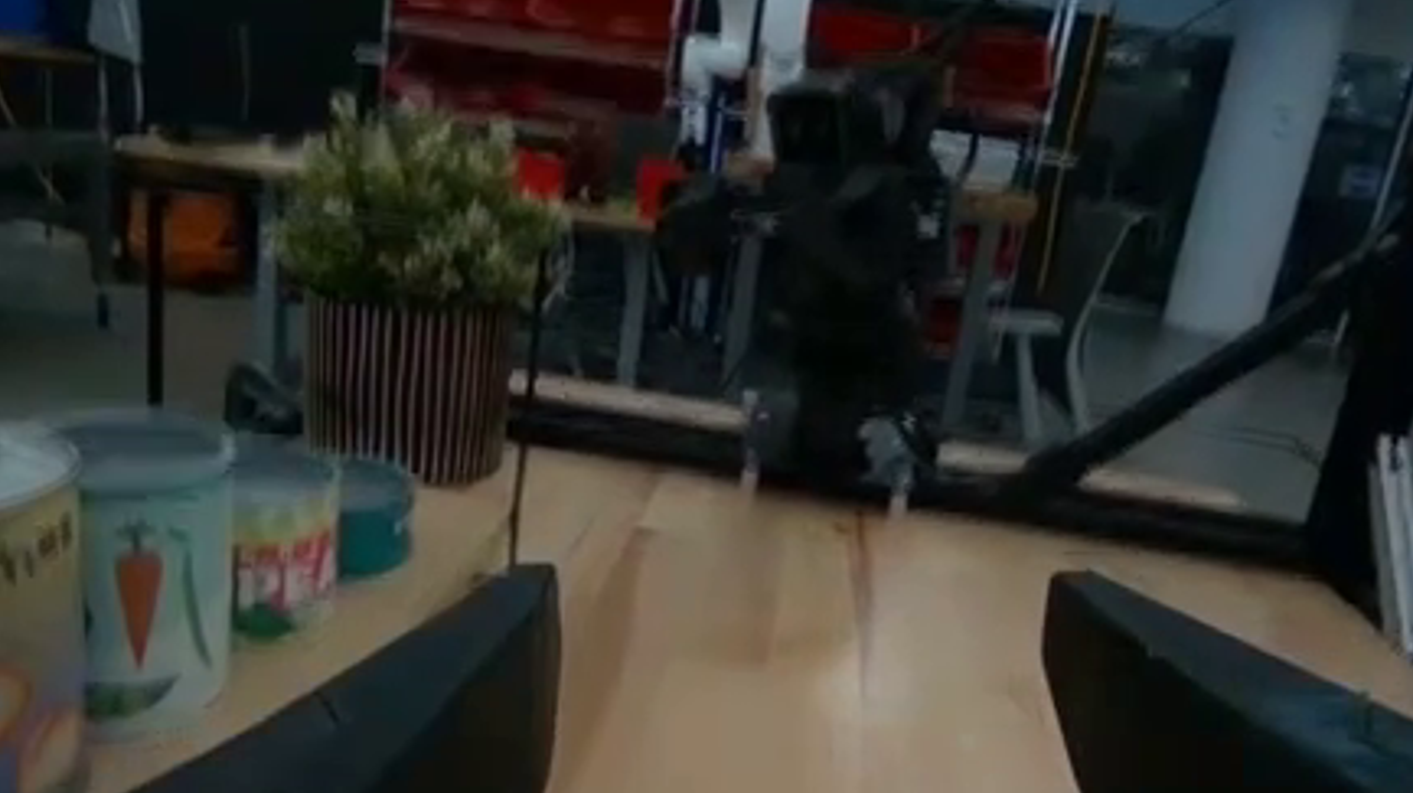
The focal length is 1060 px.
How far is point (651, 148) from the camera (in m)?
3.40
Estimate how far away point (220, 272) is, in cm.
374.8
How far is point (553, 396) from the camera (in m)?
0.85
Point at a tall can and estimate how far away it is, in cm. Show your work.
Pixel: (158, 510)
Edge pixels: (141, 411), (175, 730)
Apparent span = √((175 − 141)² + (730 − 411)²) = 321 px
Real span ≈ 10.3 cm
Distance = focal length × real span ÷ apparent span = 1060 × 10.3 ÷ 321 = 34.0 cm
